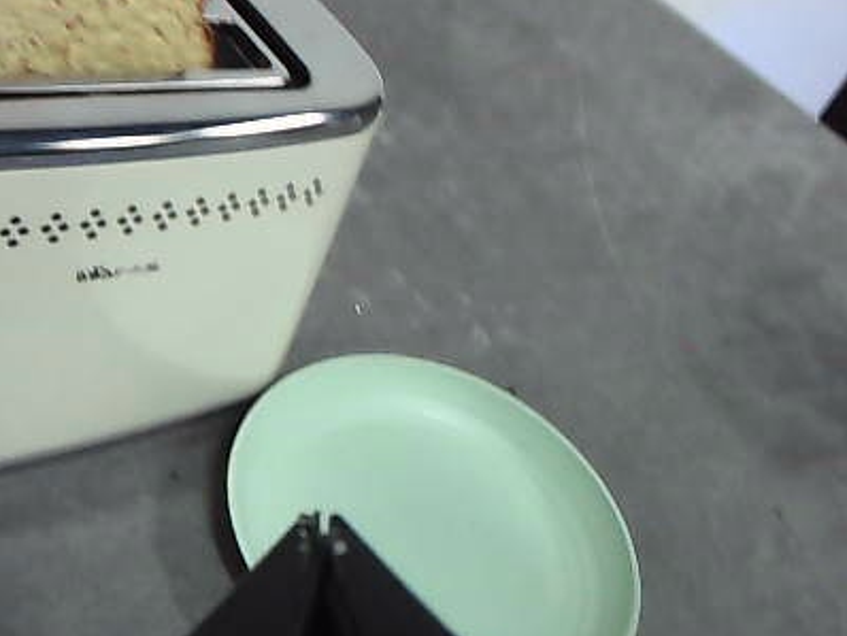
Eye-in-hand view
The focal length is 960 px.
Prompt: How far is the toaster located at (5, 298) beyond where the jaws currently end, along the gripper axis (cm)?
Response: about 20.6 centimeters

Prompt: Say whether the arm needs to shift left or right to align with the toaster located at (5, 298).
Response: left

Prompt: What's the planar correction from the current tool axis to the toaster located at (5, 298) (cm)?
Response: left: 10.9 centimeters / down: 2.8 centimeters

